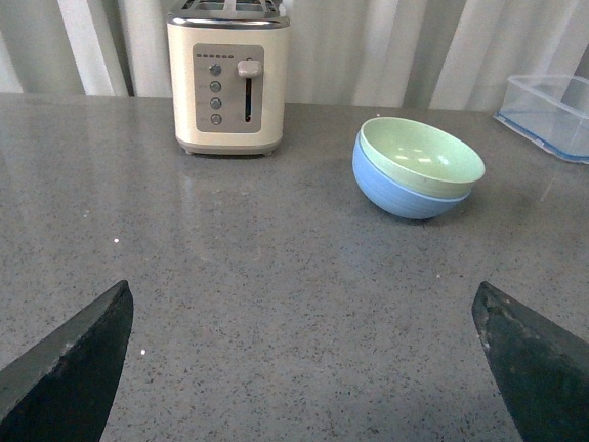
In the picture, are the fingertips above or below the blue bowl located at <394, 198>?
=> Below
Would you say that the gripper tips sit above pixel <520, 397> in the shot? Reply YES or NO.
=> YES
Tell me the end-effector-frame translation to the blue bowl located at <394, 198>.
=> Right by 13.2 centimetres, down by 13.4 centimetres, forward by 29.9 centimetres
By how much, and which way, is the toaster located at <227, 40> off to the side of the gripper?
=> Left by 4.7 centimetres
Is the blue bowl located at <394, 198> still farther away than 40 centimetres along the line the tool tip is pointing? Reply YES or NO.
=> NO
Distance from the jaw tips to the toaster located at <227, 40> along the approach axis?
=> ~43.8 centimetres
